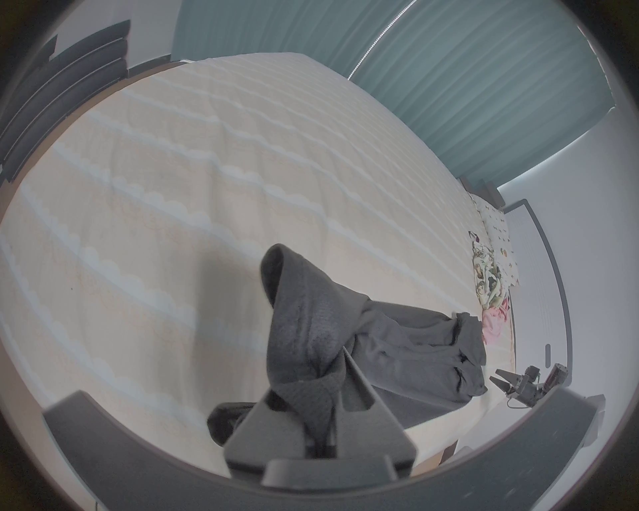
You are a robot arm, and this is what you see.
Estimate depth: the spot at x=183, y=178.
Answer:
about 0.142 meters
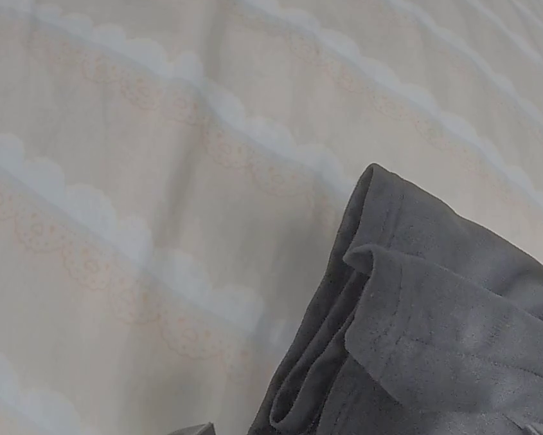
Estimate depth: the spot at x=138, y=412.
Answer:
about 0.115 meters
